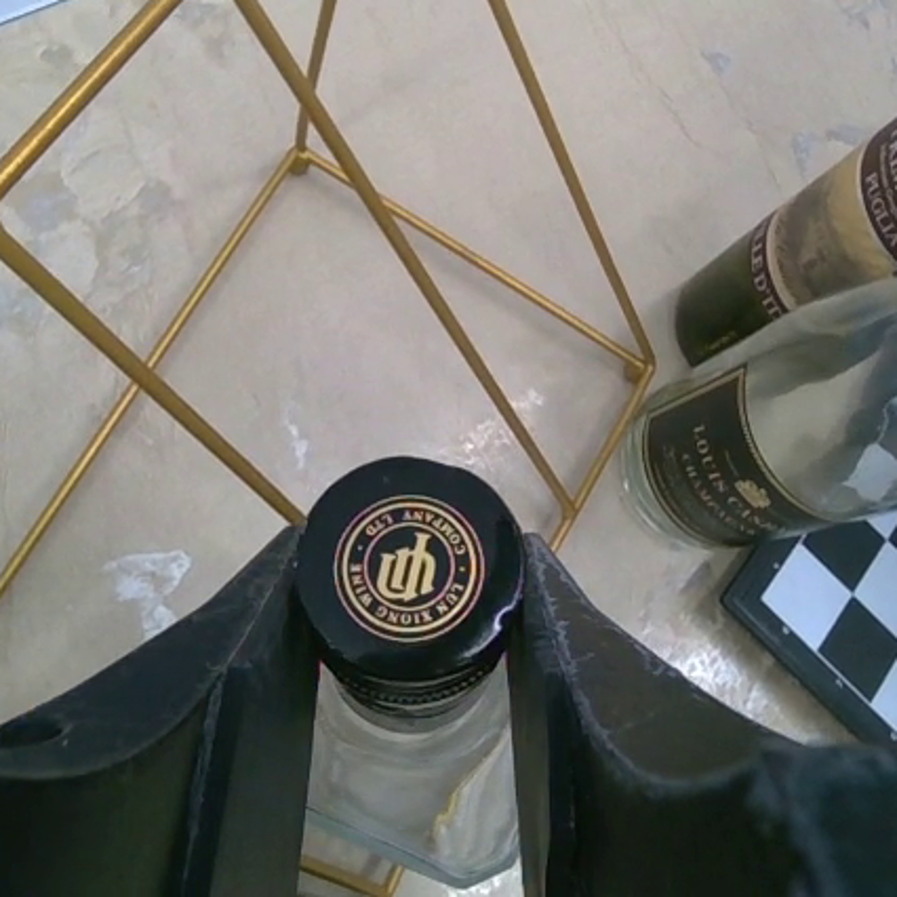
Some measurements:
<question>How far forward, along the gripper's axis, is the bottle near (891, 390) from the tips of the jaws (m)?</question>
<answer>0.108 m.</answer>
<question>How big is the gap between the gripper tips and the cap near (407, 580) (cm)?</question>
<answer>3.7 cm.</answer>
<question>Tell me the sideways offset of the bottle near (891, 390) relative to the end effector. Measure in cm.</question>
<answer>14.2 cm right.</answer>
